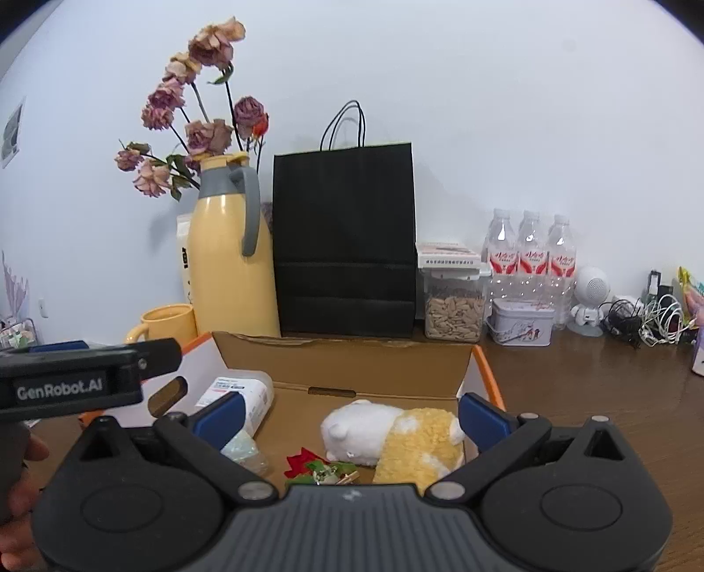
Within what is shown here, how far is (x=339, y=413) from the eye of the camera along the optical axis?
27.1 centimetres

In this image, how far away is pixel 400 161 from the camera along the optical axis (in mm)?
475

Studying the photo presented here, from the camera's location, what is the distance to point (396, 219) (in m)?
0.51

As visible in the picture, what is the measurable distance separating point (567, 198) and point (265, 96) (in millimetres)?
678

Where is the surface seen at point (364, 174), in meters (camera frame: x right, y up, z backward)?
(0.018, 0.236, -0.504)

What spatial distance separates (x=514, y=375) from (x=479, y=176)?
1.254 ft

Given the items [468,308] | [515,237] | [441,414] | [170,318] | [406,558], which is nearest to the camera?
[406,558]

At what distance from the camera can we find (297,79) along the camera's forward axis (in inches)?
22.08

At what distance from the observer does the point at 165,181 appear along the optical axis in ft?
1.60

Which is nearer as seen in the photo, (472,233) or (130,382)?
(130,382)

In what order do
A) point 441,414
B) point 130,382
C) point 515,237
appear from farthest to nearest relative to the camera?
point 515,237 > point 441,414 > point 130,382

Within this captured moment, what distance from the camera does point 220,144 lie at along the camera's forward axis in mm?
457

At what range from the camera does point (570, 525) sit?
0.04 m

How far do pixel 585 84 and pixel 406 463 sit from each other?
30.76 inches

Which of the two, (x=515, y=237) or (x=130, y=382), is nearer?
(x=130, y=382)

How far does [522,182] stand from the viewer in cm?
54.0

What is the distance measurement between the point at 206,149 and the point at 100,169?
66.9 centimetres

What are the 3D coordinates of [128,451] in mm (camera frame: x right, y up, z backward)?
(-54, -32, -60)

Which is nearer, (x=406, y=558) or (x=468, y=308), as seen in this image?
(x=406, y=558)

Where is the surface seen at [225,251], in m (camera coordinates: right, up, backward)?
(-0.182, 0.095, -0.437)

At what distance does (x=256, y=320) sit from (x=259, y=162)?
0.38 meters

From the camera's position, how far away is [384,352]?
0.36 m

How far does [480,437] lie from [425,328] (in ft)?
1.48
